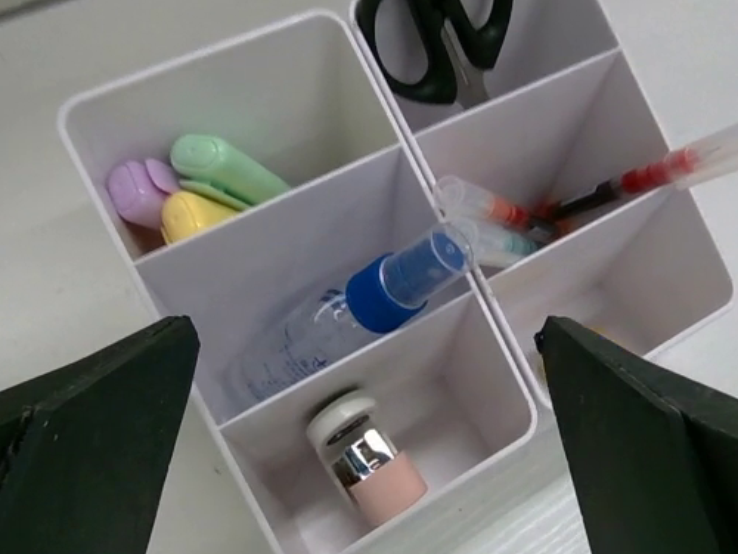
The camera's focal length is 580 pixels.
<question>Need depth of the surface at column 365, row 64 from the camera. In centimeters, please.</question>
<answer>It's about 19.1 cm away.</answer>
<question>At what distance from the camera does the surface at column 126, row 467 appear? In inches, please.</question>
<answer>The surface at column 126, row 467 sits about 4.5 in away.</answer>
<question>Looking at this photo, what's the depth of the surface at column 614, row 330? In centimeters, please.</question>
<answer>Approximately 27.8 cm.</answer>
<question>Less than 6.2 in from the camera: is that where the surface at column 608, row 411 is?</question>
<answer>Yep</answer>
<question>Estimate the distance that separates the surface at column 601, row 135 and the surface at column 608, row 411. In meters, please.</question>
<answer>About 0.166 m apart.</answer>
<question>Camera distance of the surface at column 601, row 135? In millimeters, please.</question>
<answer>Maybe 238 mm.</answer>
